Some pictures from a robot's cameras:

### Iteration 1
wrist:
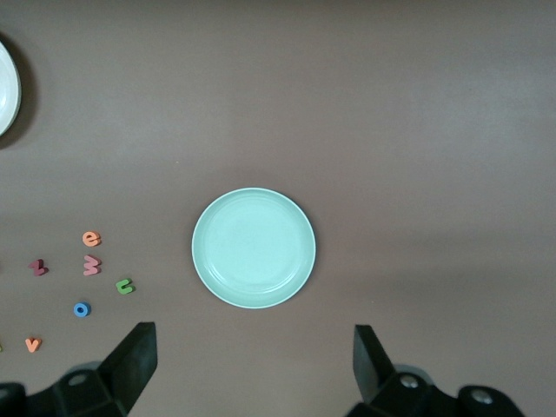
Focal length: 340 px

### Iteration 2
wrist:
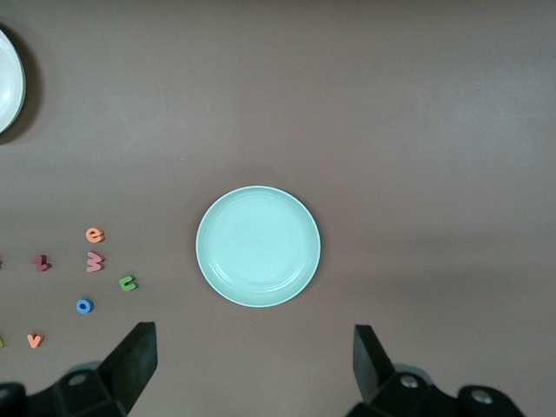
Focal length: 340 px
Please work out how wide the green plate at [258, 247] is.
The green plate at [258, 247]: about 201 mm.

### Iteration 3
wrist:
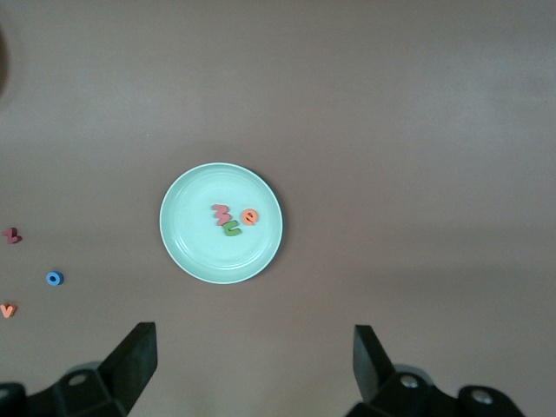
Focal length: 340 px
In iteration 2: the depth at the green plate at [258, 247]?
Close to 555 mm.
